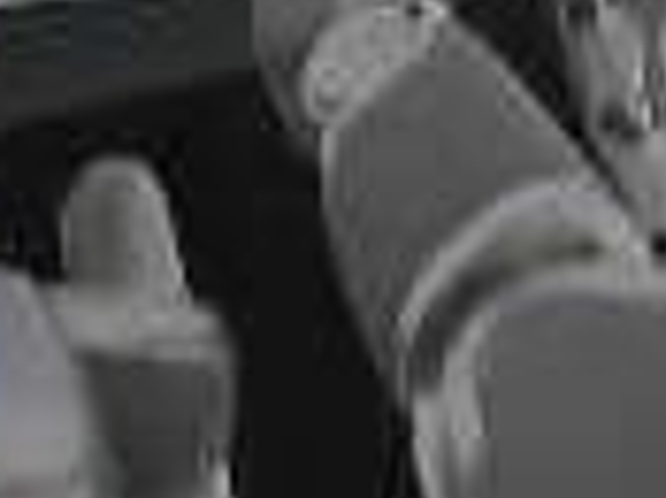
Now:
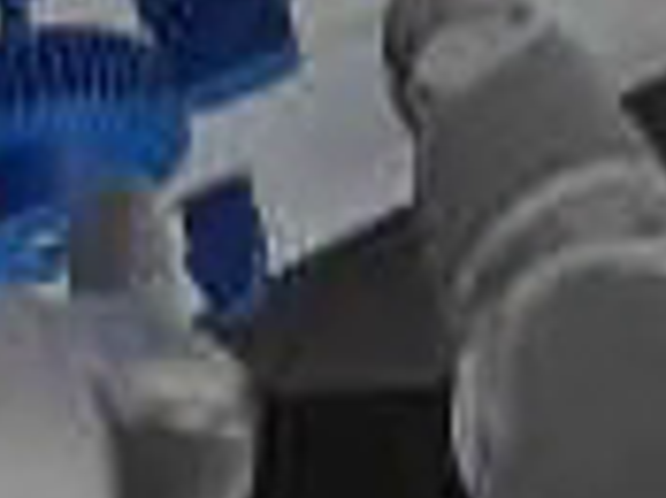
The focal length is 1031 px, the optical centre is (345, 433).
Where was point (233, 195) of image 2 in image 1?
out of view
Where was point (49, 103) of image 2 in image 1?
out of view
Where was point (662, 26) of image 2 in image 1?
out of view
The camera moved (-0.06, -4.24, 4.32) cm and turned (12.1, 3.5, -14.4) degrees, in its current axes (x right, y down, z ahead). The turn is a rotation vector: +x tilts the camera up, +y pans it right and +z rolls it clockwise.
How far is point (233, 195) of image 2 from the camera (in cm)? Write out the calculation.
Same point in image 1: out of view, so can't triangulate
Estimated depth ≈ 24.0 cm
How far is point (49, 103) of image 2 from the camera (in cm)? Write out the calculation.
Same point in image 1: out of view, so can't triangulate
Estimated depth ≈ 15.4 cm
